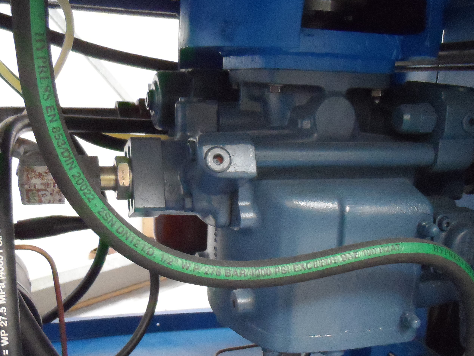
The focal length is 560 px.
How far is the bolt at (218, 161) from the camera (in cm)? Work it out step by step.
Endpoints: (205, 159), (230, 159)
True size ≈ 2.8 cm
Size in pixels = 230 - 205 = 25 px
Depth = focal length * true size / size in pixels = 560 * 2.8 / 25 = 62.7 cm
